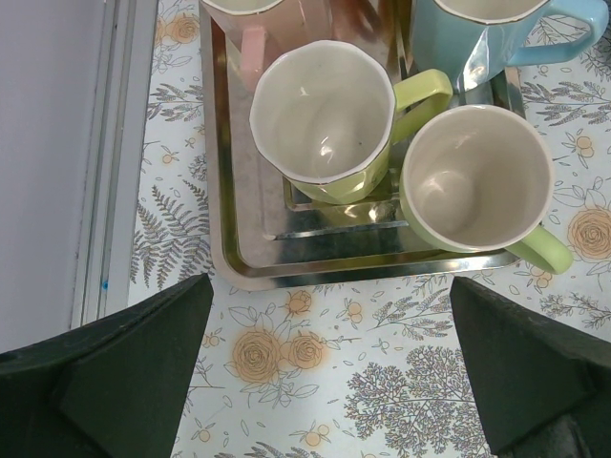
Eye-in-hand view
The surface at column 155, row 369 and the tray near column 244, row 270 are 23.3 cm apart.
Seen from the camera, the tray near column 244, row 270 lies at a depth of 34.0 cm.
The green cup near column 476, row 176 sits 30.3 cm from the camera.
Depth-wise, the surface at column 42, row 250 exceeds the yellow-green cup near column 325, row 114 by 8.7 cm.
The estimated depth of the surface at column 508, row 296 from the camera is 30.0 cm.
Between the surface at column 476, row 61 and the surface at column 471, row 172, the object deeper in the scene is the surface at column 471, row 172.
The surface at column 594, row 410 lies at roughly 6.3 cm from the camera.
